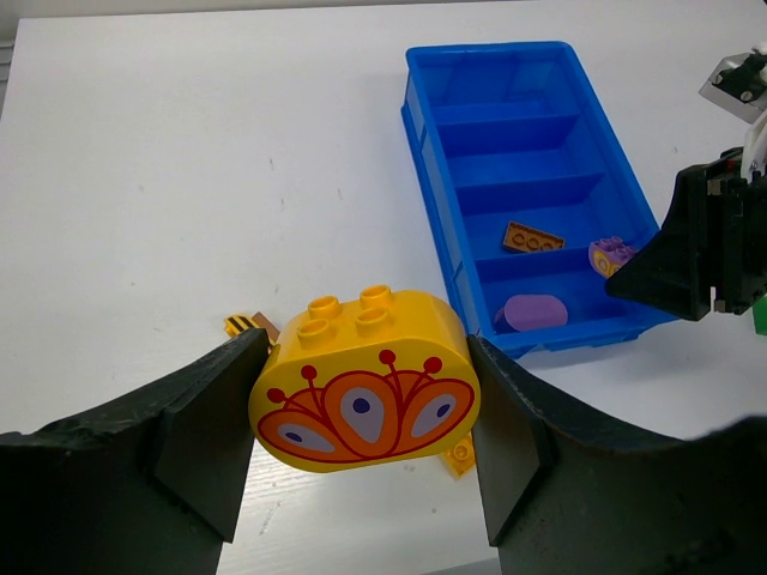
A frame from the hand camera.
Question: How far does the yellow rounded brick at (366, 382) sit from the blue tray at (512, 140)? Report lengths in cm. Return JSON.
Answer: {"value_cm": 49.3}

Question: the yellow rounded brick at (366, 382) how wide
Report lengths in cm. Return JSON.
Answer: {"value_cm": 5.8}

